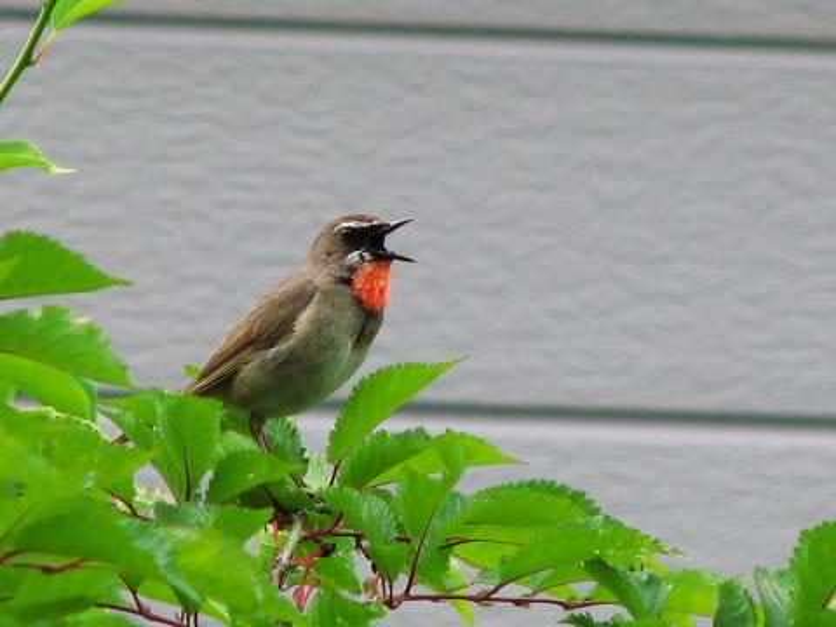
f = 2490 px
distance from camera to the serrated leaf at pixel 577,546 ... 42.6 in
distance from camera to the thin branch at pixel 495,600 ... 44.1 in
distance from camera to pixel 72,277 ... 40.3 in
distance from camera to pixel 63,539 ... 38.0 in
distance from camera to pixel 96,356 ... 40.8 in
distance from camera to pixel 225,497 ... 43.4 in
